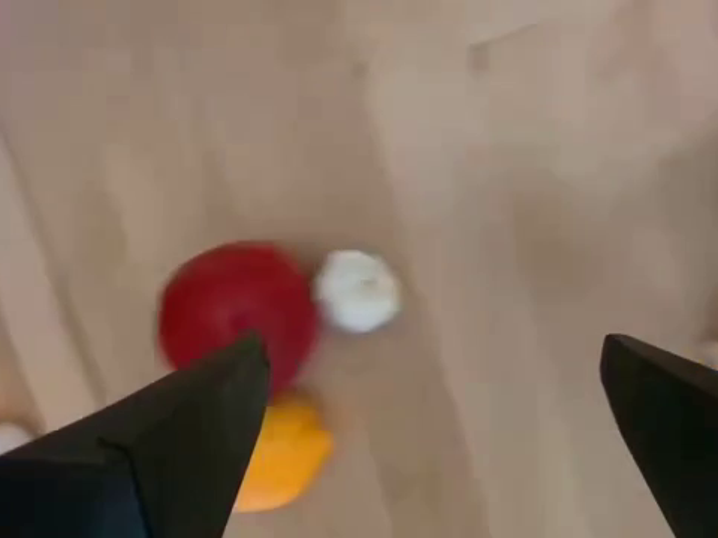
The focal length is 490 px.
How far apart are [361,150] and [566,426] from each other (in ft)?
0.509

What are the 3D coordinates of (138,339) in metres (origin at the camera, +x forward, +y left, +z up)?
(0.263, 0.115, -0.037)

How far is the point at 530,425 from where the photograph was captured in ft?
0.709

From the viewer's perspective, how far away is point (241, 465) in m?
0.093

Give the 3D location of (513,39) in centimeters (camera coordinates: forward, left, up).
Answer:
(19.3, -6.4, 9.4)

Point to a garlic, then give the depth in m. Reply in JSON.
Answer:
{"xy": [358, 292], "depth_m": 0.200}

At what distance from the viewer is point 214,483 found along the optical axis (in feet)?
0.269

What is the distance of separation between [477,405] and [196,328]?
12.8 centimetres

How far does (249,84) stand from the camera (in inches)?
8.89

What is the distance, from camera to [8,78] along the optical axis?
25.8 centimetres

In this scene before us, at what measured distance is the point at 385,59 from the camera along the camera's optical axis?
0.683 feet

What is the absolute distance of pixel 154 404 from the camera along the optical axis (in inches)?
2.82

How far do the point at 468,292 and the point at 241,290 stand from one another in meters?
0.097

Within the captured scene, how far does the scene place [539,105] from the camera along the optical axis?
0.195m

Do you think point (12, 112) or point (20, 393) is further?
point (20, 393)

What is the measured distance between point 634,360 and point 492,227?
0.400 ft

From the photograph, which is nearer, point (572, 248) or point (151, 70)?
point (572, 248)

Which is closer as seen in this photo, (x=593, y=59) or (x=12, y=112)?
(x=593, y=59)
